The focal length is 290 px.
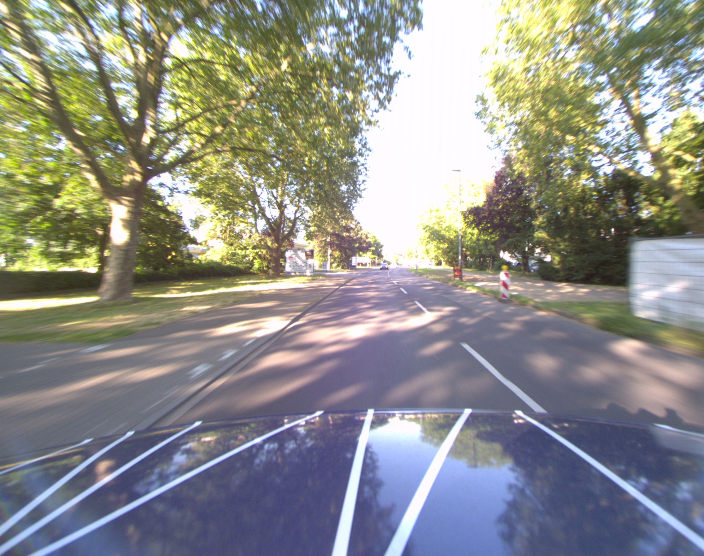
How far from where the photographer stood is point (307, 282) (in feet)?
75.6

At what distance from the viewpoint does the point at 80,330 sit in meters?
7.34

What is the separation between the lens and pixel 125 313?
9955 mm

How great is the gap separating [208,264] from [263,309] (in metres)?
21.5

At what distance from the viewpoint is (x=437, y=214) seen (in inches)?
2276

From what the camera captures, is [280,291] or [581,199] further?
[581,199]

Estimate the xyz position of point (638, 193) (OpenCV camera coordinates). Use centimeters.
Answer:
(1962, -575, 1809)

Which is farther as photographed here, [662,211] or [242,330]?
[662,211]

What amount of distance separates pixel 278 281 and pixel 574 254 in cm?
2104

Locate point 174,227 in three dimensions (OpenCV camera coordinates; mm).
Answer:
(-12439, -3606, 21084)

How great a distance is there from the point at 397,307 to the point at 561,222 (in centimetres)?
1942

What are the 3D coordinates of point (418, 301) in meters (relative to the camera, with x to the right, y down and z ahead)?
(2.43, 0.83, 10.29)

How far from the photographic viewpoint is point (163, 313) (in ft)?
30.7

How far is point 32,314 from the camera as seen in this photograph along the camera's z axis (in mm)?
9642

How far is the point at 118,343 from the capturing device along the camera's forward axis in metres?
6.39

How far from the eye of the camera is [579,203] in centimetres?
1939

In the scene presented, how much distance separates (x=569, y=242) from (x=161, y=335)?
2672 centimetres

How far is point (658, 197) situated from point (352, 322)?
2243 centimetres

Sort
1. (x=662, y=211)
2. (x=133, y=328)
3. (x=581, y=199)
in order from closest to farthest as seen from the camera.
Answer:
(x=133, y=328) → (x=662, y=211) → (x=581, y=199)

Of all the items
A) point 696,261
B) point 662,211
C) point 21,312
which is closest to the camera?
point 696,261

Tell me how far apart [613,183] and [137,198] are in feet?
88.2

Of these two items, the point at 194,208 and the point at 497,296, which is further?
the point at 194,208

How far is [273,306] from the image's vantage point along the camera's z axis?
1111 centimetres
